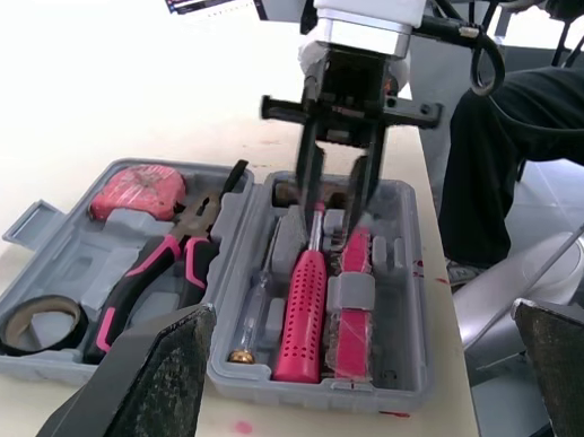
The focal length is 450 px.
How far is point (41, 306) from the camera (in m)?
0.246
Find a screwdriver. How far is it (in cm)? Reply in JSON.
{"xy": [297, 366], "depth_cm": 22.4}
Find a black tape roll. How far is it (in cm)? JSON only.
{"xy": [16, 323], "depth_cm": 23.7}
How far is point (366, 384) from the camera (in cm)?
22.0
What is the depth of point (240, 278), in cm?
26.5
